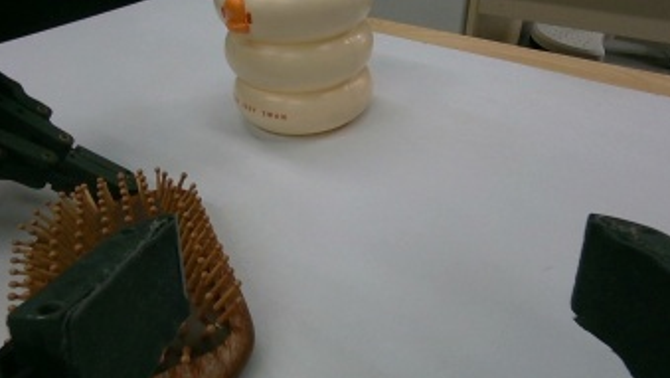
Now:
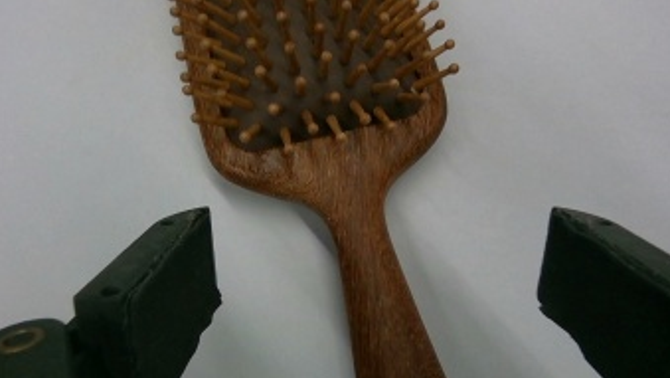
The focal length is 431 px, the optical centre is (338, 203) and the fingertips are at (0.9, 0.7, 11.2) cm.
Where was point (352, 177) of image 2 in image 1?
out of view
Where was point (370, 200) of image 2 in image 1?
out of view
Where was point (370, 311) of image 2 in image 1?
out of view
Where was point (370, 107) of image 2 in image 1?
[179, 349]
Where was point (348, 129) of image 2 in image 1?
[163, 371]
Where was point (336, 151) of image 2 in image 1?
out of view
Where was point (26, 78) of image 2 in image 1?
out of view
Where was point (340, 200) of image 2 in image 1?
out of view
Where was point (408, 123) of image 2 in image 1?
[215, 353]
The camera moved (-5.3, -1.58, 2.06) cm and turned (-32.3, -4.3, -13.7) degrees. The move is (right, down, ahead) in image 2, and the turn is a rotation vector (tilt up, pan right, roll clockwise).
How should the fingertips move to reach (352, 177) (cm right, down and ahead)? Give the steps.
Same point in image 1: out of view, so can't triangulate
Estimated depth ≈ 13.2 cm
Right of the camera = (x − centre x) × depth / focal length = (352 − 338) × 13.2 / 431 = 0.4 cm
Down from the camera = (y − centre y) × depth / focal length = (177 − 203) × 13.2 / 431 = -0.8 cm
Offset = (right, down, depth) − fingertips = (0.4, -0.8, 13.2) − (0.9, 0.7, 11.2) = (-0.5, -1.5, 2.0) cm
Between the fingers? no
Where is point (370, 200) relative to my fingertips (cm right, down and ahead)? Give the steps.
Same point in image 1: out of view, so can't triangulate
Estimated depth ≈ 13.1 cm
Right of the camera = (x − centre x) × depth / focal length = (370 − 338) × 13.1 / 431 = 1.0 cm
Down from the camera = (y − centre y) × depth / focal length = (200 − 203) × 13.1 / 431 = -0.1 cm
Offset = (right, down, depth) − fingertips = (1.0, -0.1, 13.1) − (0.9, 0.7, 11.2) = (0.1, -0.8, 1.9) cm
Between the fingers? no
